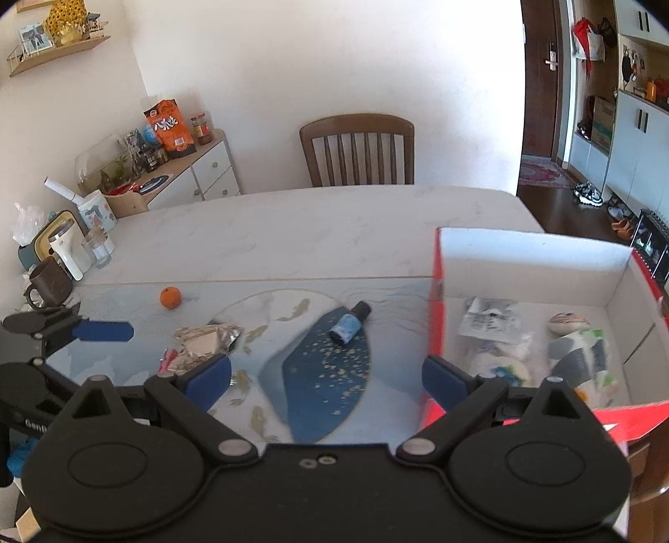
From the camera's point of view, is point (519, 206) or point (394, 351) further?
point (519, 206)

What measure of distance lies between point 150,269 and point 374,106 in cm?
100.5

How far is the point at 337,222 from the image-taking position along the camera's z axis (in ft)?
1.873

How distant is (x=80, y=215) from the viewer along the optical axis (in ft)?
2.324

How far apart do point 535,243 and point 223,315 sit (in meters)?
0.427

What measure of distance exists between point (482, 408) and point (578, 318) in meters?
0.323

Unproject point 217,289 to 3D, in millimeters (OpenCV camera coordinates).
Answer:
(-179, 7, 485)

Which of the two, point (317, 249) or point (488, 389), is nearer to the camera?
point (488, 389)

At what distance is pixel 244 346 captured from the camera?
391mm

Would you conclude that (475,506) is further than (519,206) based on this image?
No

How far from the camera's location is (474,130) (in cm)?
106.0

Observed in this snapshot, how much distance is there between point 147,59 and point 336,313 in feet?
4.850

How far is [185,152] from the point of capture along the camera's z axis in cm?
109.9

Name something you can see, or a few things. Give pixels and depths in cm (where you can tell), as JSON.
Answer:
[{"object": "sideboard", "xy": [188, 167], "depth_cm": 101.3}, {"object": "orange", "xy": [170, 298], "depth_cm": 45.7}, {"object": "small blue bottle", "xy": [347, 326], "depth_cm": 36.0}, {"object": "brown mug", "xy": [46, 288]}, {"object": "wooden chair", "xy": [358, 150], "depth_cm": 118.7}, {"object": "crumpled silver foil packet", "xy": [201, 347], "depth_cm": 34.8}]

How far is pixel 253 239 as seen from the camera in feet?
1.890

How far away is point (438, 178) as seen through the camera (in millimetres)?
1240

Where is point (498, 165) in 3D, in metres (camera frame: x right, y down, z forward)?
(0.742, -0.521, 1.134)

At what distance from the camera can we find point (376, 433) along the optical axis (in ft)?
0.925
